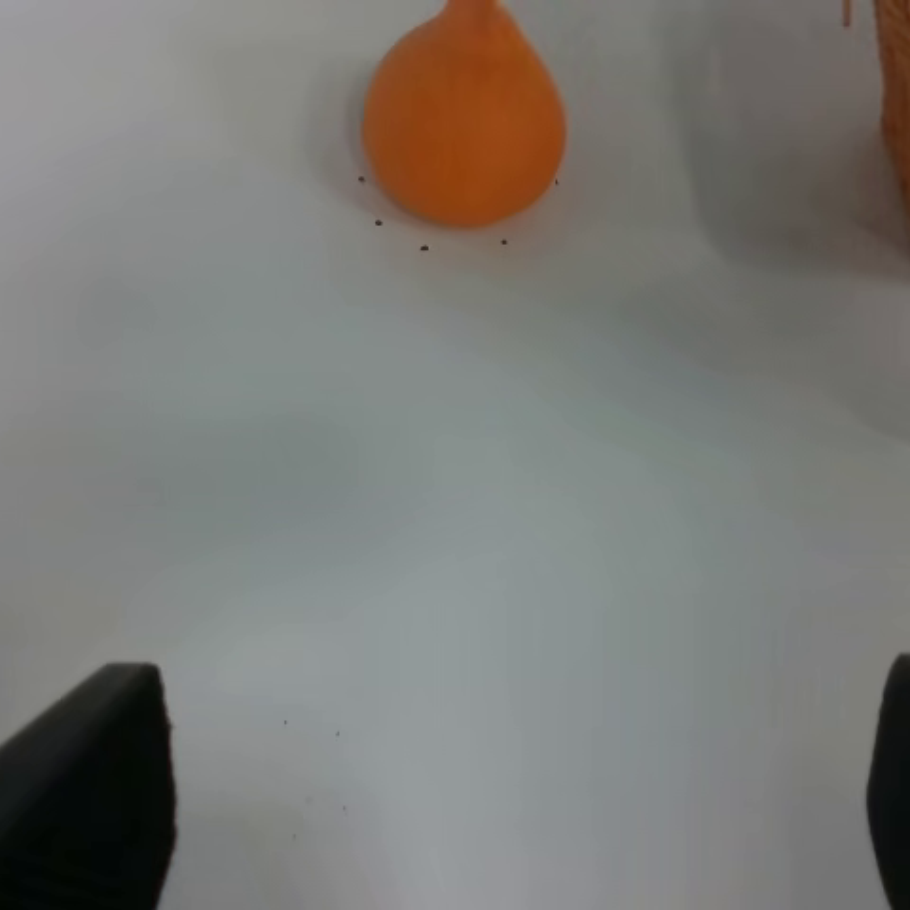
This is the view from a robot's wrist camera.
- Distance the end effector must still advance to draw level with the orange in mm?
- 354 millimeters
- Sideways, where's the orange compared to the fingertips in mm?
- left 14 millimeters
